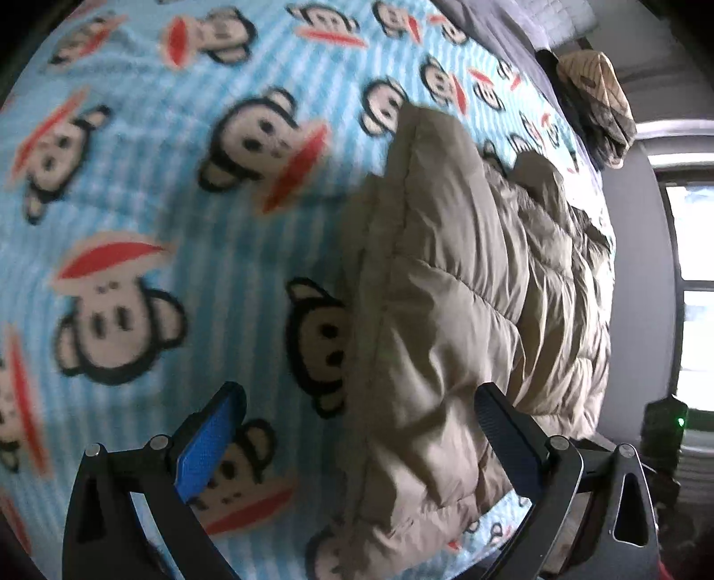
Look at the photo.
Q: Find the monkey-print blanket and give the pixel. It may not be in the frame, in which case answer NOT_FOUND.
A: column 178, row 214
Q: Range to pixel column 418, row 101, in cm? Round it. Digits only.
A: 19
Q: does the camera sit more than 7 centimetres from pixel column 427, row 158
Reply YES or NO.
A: YES
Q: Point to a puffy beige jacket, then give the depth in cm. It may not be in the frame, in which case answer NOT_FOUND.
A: column 468, row 285, 10 centimetres
